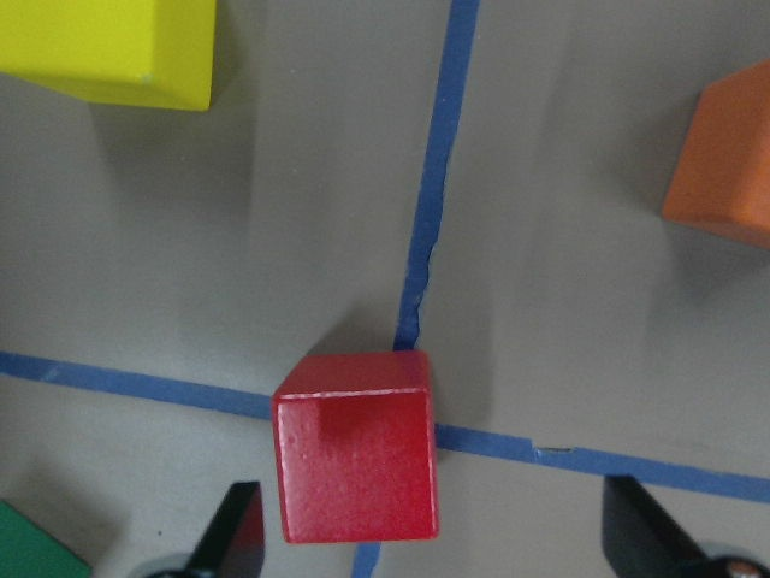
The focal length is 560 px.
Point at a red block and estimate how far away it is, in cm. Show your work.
Location: (351, 414)
Endpoints: (275, 451), (433, 444)
Apparent size = sqrt((433 - 275)**2 + (451 - 444)**2) = 158 px
Physical size ~ 4.9 cm
Distance = focal length * physical size / apparent size = 560 * 4.9 / 158 = 17.4 cm
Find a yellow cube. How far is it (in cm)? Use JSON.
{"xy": [142, 53], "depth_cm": 16.1}
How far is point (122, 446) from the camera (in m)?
0.231
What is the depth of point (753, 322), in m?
0.209
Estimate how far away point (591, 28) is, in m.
0.197
